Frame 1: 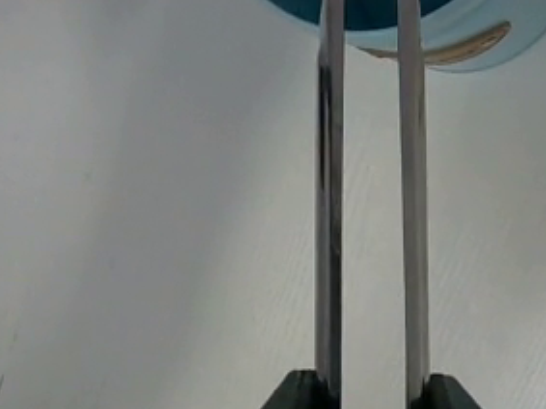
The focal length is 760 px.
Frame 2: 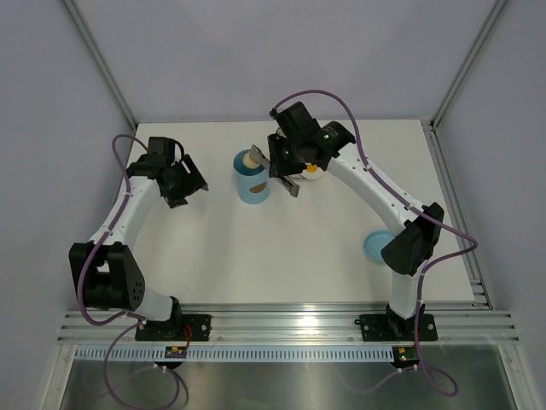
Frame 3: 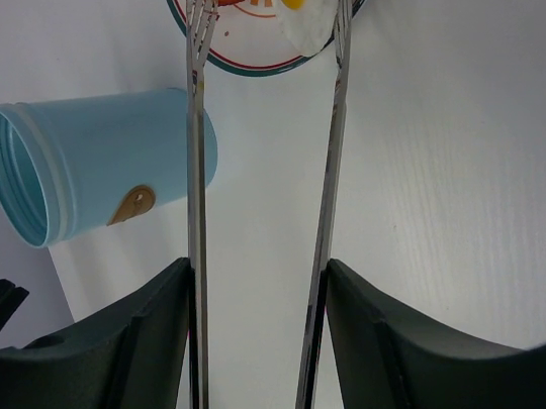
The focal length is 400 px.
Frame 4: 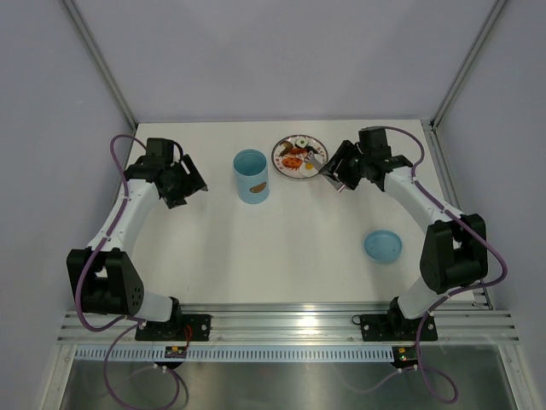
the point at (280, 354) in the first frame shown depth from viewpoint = 415 mm
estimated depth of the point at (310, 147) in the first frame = 395 mm
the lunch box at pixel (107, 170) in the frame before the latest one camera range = 281 mm
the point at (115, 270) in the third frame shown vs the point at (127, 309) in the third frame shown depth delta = 472 mm
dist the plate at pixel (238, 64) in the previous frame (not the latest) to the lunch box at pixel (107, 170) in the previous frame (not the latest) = 122 mm
